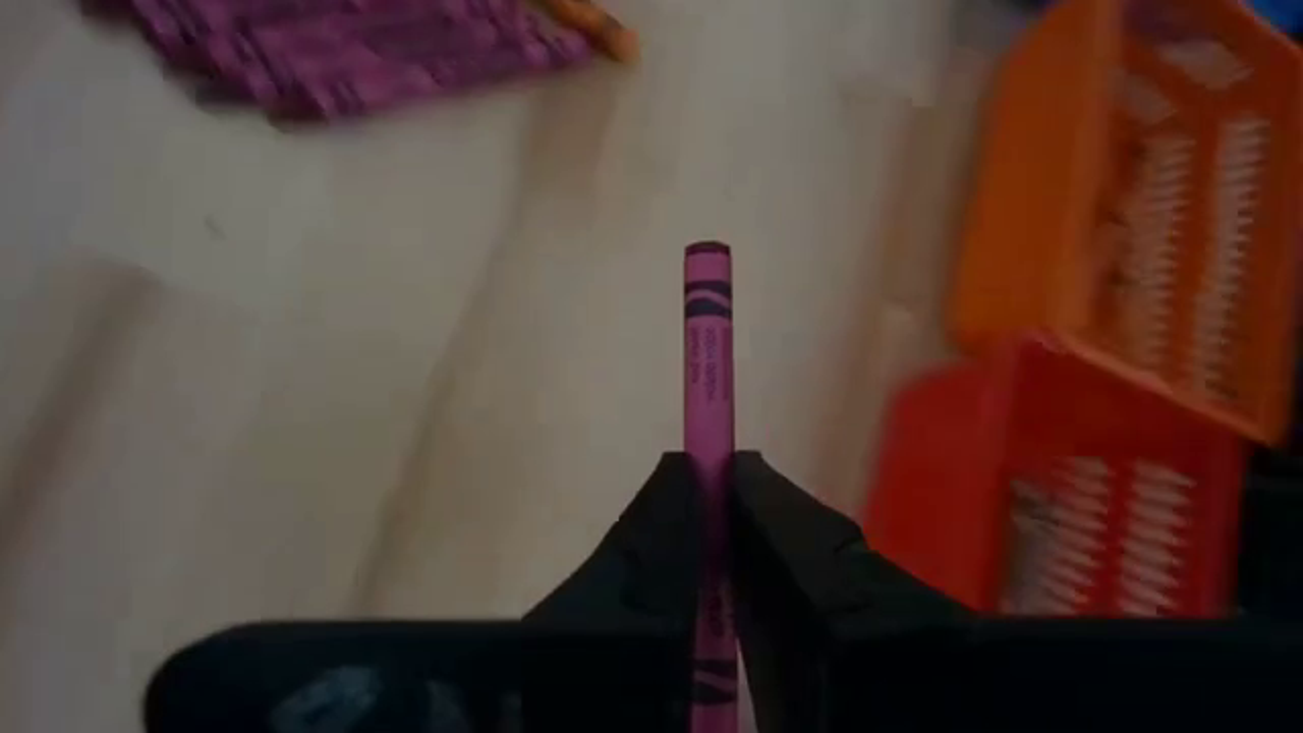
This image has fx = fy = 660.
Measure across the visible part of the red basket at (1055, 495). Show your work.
True span ~ 12.0 cm
Edges: (879, 463), (1238, 496)
Span in pixels = sqrt((1238 - 879)**2 + (496 - 463)**2) = 361 px
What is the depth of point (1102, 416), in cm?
23.0
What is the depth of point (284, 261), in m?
0.17
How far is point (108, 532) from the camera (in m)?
0.15
